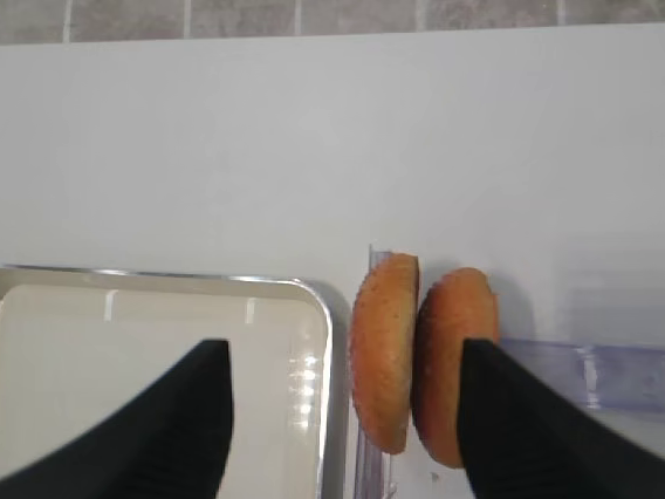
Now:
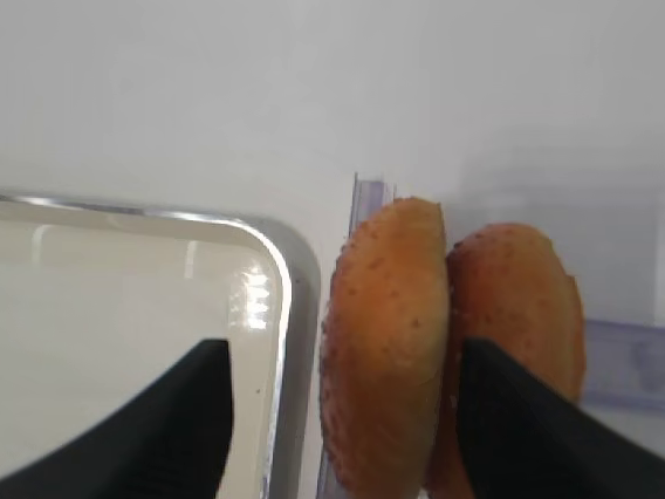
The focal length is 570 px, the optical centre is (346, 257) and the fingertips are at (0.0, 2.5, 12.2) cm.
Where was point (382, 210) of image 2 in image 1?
[381, 260]
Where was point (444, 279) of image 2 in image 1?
[413, 293]
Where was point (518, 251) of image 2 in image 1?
[463, 281]
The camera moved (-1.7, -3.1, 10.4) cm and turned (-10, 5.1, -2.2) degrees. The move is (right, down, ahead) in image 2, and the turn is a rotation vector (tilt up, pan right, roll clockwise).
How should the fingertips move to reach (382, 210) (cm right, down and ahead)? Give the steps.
In image 1: (381, 260)
Lens distortion: small
With the camera's turn undone = (381, 260) rotated by (10, -5.1, 2.2) degrees = (332, 160)
Disparity in x = 332 − 382 = -50 px
Pixels from centre = 332 − 346 = -14 px
Depth = (focal length × move right − pixels from centre × move ahead) / disparity = (570 × (-1.7) − (-14) × 10.4) / (-50) = (-969 − (-145.6)) / (-50) = -823.4 / (-50) = 16.5 cm
Right of the camera = (x − centre x) × depth / focal length = (382 − 346) × 16.5 / 570 = 1.0 cm
Down from the camera = (y − centre y) × depth / focal length = (210 − 257) × 16.5 / 570 = -1.4 cm
Offset = (right, down, depth) − fingertips = (1.0, -1.4, 16.5) − (0.0, 2.5, 12.2) = (1.0, -3.9, 4.3) cm
If I closed now, would that point be between the fingertips? no
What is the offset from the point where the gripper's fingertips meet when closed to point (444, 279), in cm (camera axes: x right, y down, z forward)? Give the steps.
In image 1: (413, 293)
Lens distortion: small
With the camera's turn undone = (413, 293) rotated by (10, -5.1, 2.2) degrees = (362, 195)
Disparity in y = 195 − 279 = -84 px
Pixels from centre = 195 − 257 = -62 px
Depth = (focal length × move down − pixels from centre × move ahead) / disparity = (570 × (-3.1) − (-62) × 10.4) / (-84) = (-1767 − (-644.8)) / (-84) = -1122.2 / (-84) = 13.4 cm
Right of the camera = (x − centre x) × depth / focal length = (444 − 346) × 13.4 / 570 = 2.3 cm
Down from the camera = (y − centre y) × depth / focal length = (279 − 257) × 13.4 / 570 = 0.5 cm
Offset = (right, down, depth) − fingertips = (2.3, 0.5, 13.4) − (0.0, 2.5, 12.2) = (2.3, -2.0, 1.2) cm
If I closed now, would that point be between the fingertips? no
